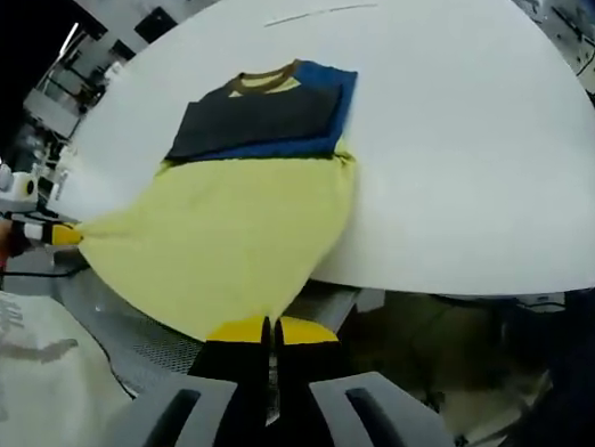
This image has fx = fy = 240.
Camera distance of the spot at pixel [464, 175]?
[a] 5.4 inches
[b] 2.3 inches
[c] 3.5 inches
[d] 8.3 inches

[d]

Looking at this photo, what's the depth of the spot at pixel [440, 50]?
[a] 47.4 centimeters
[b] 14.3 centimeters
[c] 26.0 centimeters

[c]

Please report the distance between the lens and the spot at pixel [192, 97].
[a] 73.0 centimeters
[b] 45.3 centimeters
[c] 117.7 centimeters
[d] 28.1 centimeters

[b]

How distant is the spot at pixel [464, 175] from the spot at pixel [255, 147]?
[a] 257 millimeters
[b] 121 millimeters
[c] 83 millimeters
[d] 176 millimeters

[a]

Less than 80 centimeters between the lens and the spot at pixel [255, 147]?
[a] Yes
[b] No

[a]

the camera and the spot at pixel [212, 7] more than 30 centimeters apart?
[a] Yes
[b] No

[a]

